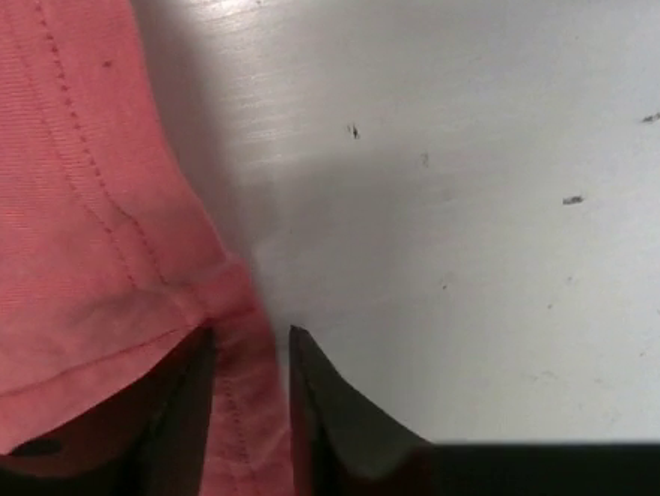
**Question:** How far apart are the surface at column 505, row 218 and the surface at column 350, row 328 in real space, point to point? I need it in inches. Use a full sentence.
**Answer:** Between the surface at column 505, row 218 and the surface at column 350, row 328, the distance is 1.8 inches.

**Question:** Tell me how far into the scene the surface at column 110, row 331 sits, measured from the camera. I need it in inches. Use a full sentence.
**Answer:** The surface at column 110, row 331 is at a depth of 5.4 inches.

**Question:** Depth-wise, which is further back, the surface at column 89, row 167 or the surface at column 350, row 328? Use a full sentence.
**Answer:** Comparing the surface at column 350, row 328 and the surface at column 89, row 167, the more distant object is the surface at column 350, row 328.

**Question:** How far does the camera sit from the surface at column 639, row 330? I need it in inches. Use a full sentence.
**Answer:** The depth of the surface at column 639, row 330 is 6.0 inches.

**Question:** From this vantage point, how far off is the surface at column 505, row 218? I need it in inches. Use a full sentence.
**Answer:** The estimated depth of the surface at column 505, row 218 from the camera is 5.4 inches.

